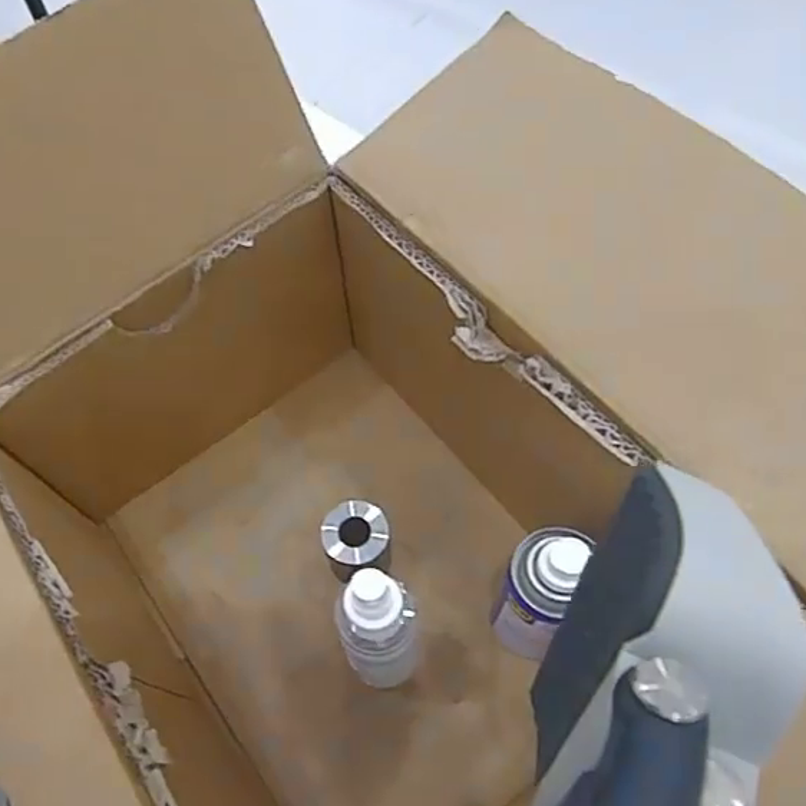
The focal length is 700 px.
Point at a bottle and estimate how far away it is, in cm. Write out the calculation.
Pixel: (377, 624)
Edges: (337, 628), (418, 628)
Apparent size = 418 - 337 = 81 px
Actual size ~ 3.6 cm
Depth = focal length * actual size / apparent size = 700 * 3.6 / 81 = 31.1 cm
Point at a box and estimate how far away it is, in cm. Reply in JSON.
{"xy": [205, 376], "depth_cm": 42.4}
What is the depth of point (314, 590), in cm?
42.7
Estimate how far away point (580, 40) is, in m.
1.523
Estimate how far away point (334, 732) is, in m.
0.390
